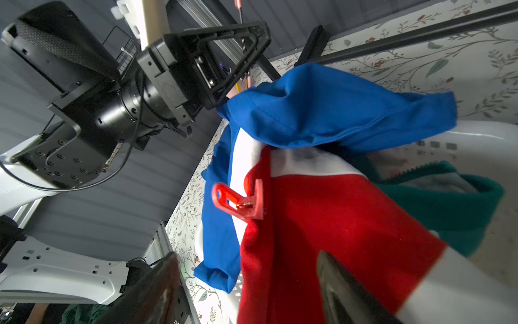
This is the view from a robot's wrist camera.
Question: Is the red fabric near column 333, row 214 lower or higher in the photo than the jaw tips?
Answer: Higher

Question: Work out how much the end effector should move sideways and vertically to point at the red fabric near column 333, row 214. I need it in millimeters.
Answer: Right 53 millimetres; up 5 millimetres

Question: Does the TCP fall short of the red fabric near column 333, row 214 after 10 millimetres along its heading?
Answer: Yes

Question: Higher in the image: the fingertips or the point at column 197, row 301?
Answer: The fingertips

